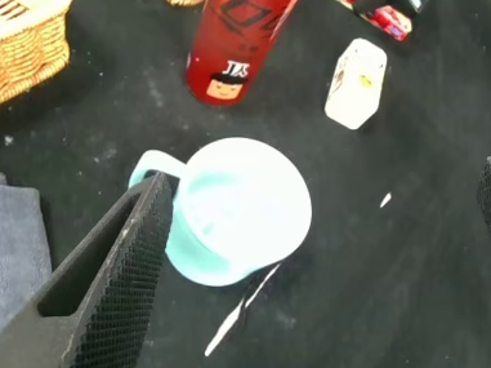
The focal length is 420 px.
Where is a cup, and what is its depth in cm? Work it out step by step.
Location: (240, 226)
Endpoints: (200, 149), (258, 267)
Size in the image = √((258 − 200)² + (267 − 149)²) = 131 px
Actual size ≈ 7.6 cm
Depth = focal length × actual size ÷ size in the image = 420 × 7.6 ÷ 131 = 24.4 cm
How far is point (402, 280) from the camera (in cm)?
38.8
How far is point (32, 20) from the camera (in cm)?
25.6
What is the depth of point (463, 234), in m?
0.450
